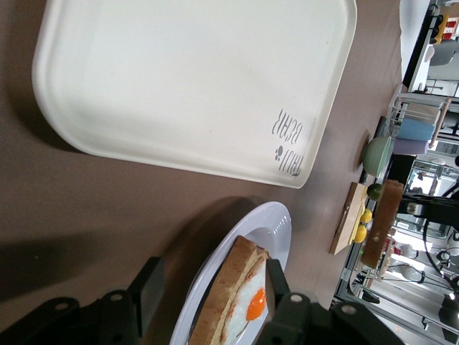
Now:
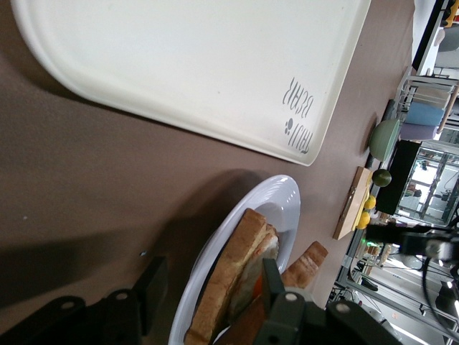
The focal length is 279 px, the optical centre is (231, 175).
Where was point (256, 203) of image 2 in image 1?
[248, 228]
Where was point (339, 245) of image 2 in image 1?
[336, 259]
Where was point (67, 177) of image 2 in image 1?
[73, 219]
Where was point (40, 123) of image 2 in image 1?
[52, 176]
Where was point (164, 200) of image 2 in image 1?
[161, 232]
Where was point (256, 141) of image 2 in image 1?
[247, 170]
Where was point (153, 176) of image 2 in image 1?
[151, 211]
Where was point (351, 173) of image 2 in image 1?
[345, 189]
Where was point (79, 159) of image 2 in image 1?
[85, 203]
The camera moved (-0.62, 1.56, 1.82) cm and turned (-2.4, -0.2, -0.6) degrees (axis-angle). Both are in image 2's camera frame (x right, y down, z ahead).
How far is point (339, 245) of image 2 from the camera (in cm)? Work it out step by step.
Same point in image 1: (336, 259)
Lens distortion: small
With the camera's turn undone = (336, 259) rotated by (2.4, 0.2, 0.6) degrees = (335, 248)
Parallax in x = 335 − 339 = -4 px, too small to triangulate
Depth ≈ 104.5 cm
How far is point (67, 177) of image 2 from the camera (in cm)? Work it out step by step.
Same point in image 1: (73, 219)
Lens distortion: small
With the camera's turn undone = (73, 219) rotated by (2.4, 0.2, 0.6) degrees = (75, 205)
Parallax in y = 205 − 177 = 28 px
Pixels from centre = 205 − 175 = 30 px
Depth = (focal length × move down − pixels from centre × move ahead) / parallax = (279 × 1.56 − 30 × 1.82) / 28 = (435.24 − 54.6) / 28 = 380.64 / 28 = 13.6 cm
